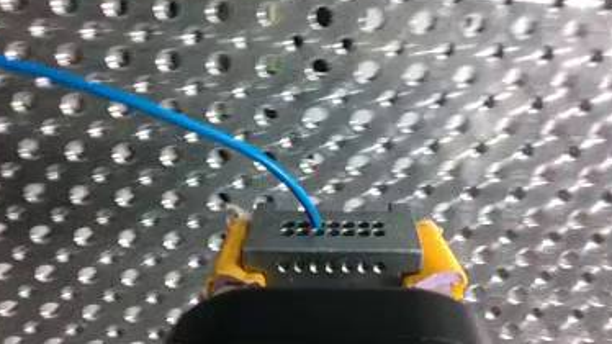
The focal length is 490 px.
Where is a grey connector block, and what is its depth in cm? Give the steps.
Position in the image: (355, 254)
Edge pixels: (243, 246), (419, 246)
Size in the image = 419 - 243 = 176 px
True size: about 4.1 cm
Distance from the camera = focal length * true size / size in the image = 490 * 4.1 / 176 = 11.4 cm
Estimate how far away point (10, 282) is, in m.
0.231
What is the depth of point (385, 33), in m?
0.196
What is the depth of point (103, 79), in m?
0.202
